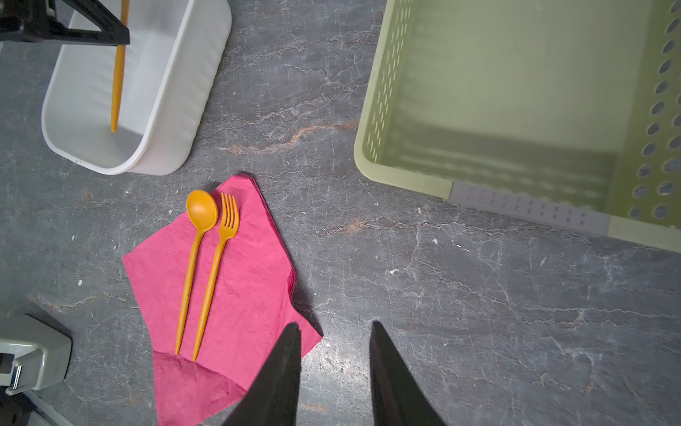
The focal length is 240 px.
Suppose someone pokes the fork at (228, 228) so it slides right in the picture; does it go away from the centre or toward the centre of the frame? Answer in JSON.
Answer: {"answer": "toward the centre"}
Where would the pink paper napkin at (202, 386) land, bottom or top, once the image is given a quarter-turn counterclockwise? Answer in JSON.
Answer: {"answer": "bottom"}
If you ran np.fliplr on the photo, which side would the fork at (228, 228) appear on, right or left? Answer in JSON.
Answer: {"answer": "right"}
